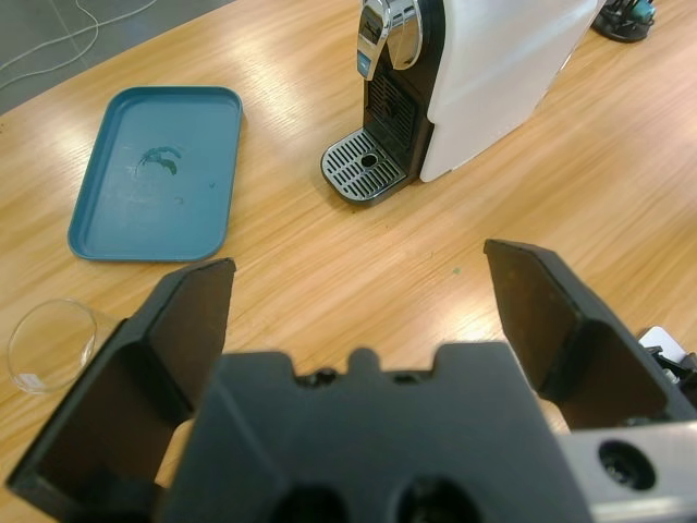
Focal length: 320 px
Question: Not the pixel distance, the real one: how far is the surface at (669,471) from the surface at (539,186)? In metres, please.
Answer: 0.415

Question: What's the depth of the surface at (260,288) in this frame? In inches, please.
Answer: 13.6

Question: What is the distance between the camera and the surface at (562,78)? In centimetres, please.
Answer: 44.4

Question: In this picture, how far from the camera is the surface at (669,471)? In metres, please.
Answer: 0.043

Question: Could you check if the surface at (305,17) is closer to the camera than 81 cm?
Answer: yes

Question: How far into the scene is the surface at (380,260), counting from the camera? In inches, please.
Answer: 14.1

